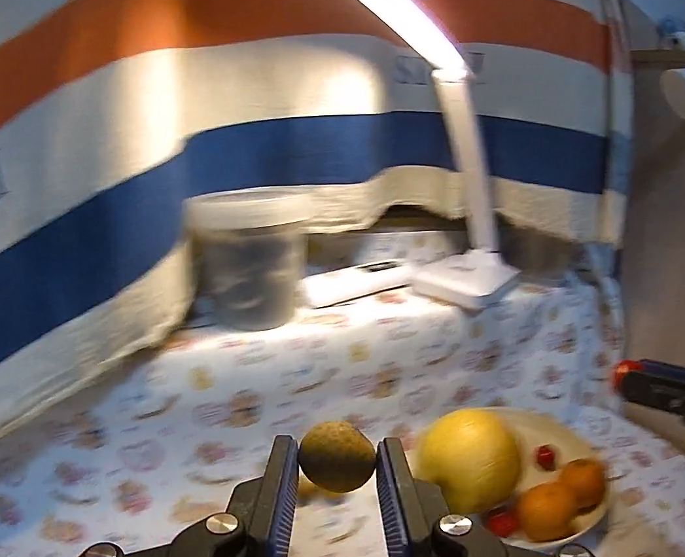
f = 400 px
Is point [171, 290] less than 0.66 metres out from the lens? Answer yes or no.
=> yes
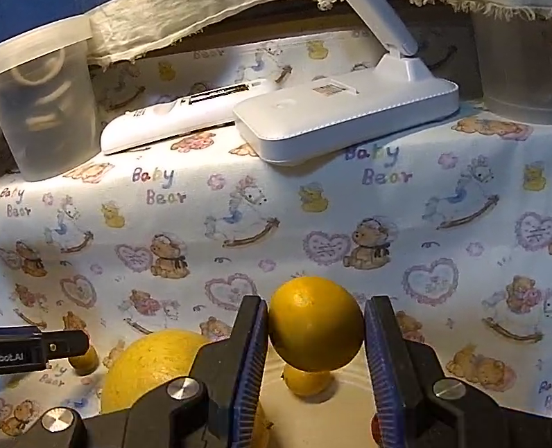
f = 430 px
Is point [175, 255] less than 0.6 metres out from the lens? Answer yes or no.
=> yes
